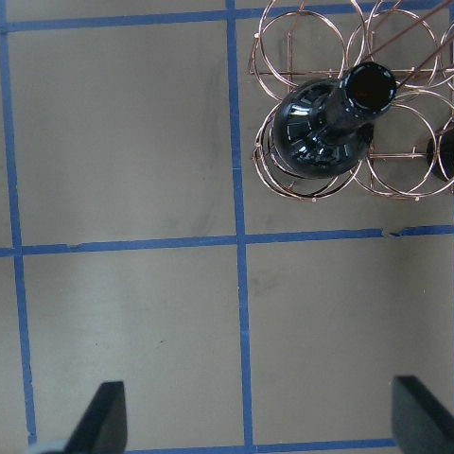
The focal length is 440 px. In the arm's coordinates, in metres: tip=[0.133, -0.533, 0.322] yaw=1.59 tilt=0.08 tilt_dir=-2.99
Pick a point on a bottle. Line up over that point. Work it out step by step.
Bottle: at (323, 127)
Going straight down, the gripper lands at: (239, 276)
Offset right in the picture ≈ 0.051 m
Offset up in the picture ≈ 0.119 m
Picture right, in the arm's axes = (cos(yaw), sin(yaw)) = (cos(1.59), sin(1.59)) = (-0.019, 1.000)
Picture up, in the arm's axes = (-sin(yaw), cos(yaw)) = (-1.000, -0.019)
Move = offset right × picture right + offset up × picture up = 0.051 × (-0.019, 1.000) + 0.119 × (-1.000, -0.019) = (-0.120, 0.049) m
New position = tip + move = (0.133, -0.533) + (-0.120, 0.049) = (0.013, -0.484) m
Distance to move = √((-0.120)² + 0.049²) = 0.130 m
Lined up already (within 0.02 m)? 0.130 ≥ 0.02, so no
